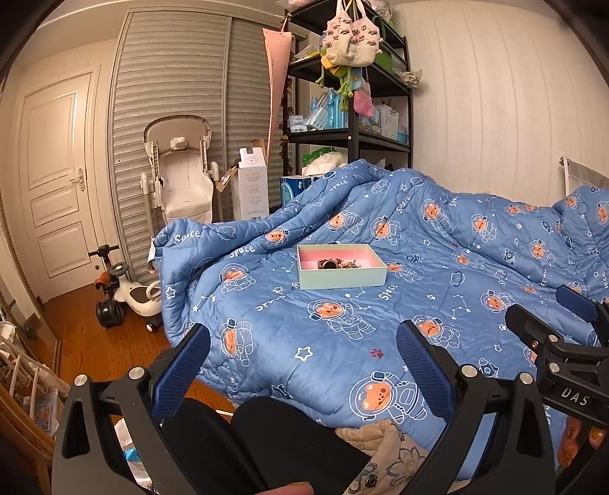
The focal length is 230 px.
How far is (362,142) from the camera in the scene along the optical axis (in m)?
1.037

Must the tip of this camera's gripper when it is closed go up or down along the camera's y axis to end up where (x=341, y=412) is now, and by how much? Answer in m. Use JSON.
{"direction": "down", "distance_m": 0.166}

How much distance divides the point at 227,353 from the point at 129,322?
1.260 metres

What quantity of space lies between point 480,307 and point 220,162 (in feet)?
5.941

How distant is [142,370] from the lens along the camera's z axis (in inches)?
2.53

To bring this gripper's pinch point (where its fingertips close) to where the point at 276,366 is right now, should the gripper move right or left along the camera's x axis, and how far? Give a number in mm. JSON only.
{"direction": "left", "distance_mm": 42}

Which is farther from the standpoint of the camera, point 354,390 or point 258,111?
point 258,111

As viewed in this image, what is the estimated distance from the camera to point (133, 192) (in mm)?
1216

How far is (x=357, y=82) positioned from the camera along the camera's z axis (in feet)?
2.611

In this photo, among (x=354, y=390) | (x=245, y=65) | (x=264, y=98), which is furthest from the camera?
(x=264, y=98)

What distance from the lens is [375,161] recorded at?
171.0cm

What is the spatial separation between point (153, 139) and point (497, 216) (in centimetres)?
182.4

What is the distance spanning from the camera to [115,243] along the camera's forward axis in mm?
1312

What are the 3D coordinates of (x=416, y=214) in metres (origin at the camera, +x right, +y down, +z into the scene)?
(0.376, -0.142, 0.710)

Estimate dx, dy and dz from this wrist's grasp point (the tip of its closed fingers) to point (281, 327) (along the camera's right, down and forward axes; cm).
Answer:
(-3.8, 8.6, 25.2)

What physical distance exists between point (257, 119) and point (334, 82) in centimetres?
92.7

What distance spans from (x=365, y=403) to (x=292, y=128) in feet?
4.283

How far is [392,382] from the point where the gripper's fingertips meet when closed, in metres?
0.233

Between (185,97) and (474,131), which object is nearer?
(474,131)

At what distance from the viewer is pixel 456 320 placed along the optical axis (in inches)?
15.48

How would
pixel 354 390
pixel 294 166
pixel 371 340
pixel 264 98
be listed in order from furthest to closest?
pixel 294 166 > pixel 264 98 > pixel 371 340 > pixel 354 390

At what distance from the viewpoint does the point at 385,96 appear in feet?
4.537

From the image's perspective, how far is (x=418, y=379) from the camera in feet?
0.270

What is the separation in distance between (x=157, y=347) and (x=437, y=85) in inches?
95.66

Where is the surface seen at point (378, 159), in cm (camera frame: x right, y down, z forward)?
(59.2, -76.9, 167.0)

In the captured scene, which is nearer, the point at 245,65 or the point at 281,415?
the point at 281,415

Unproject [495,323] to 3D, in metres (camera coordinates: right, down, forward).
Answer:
(0.407, 0.142, 0.357)
